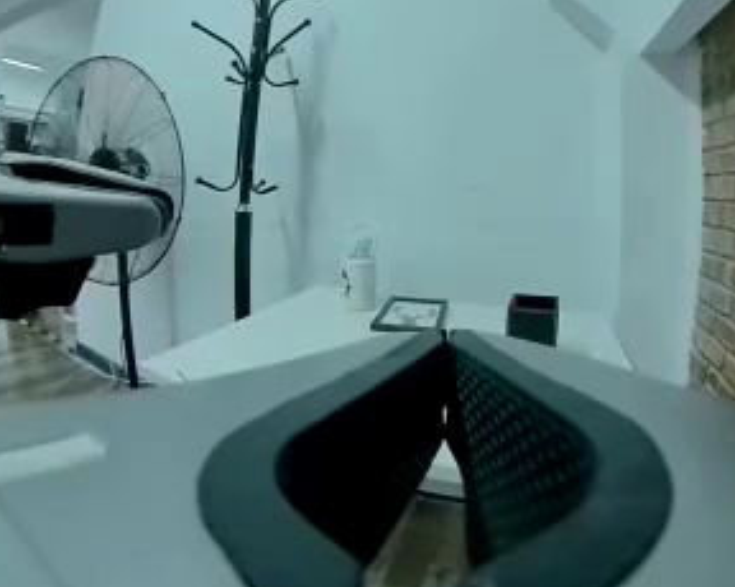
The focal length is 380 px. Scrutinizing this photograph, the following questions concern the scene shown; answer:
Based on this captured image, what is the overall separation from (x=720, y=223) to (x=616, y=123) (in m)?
0.352

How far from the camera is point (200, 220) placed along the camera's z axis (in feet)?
4.914

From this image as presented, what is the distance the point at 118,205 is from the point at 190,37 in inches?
65.32

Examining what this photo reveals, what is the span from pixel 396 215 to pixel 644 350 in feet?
2.490

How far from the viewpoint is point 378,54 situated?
3.389ft

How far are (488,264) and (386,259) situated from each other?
1.008 feet

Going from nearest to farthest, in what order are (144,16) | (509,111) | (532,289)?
(509,111) < (532,289) < (144,16)

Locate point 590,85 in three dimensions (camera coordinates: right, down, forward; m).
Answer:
(0.591, -0.522, 0.804)

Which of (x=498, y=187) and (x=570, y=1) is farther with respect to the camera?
(x=498, y=187)

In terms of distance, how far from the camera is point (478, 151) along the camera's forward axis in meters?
0.985

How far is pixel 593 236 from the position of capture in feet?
3.009

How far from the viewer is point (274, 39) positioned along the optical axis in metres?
1.178

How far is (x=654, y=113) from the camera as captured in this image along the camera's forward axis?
650mm

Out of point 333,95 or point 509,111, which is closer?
point 509,111

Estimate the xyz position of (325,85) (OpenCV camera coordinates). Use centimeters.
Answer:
(-16.0, -65.2, 113.5)

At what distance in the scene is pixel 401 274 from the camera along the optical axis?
1178mm

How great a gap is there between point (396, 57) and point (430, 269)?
0.652 metres

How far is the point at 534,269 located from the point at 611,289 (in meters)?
0.217

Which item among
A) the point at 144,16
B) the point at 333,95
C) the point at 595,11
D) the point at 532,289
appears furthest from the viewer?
the point at 144,16

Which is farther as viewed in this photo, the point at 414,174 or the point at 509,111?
the point at 414,174

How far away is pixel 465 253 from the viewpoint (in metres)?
1.079

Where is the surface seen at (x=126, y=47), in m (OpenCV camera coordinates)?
(-1.267, -1.078, 1.560)

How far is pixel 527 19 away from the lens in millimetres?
819
